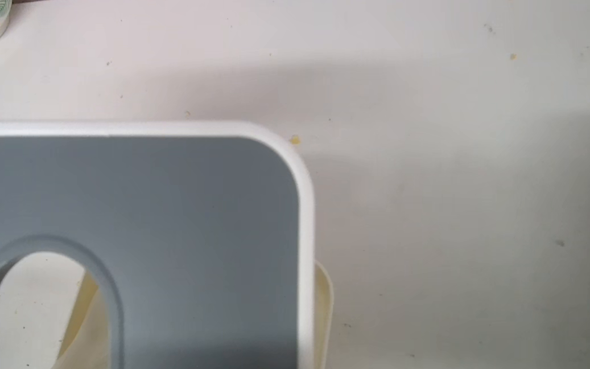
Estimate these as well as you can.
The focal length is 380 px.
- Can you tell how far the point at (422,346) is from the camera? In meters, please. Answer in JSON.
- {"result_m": 0.216}
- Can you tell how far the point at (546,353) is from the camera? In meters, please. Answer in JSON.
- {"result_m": 0.215}
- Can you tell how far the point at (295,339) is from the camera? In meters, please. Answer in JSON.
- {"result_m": 0.084}
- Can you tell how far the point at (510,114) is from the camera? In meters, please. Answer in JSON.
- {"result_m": 0.280}
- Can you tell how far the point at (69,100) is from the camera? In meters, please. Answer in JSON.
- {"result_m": 0.309}
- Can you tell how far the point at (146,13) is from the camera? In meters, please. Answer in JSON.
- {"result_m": 0.347}
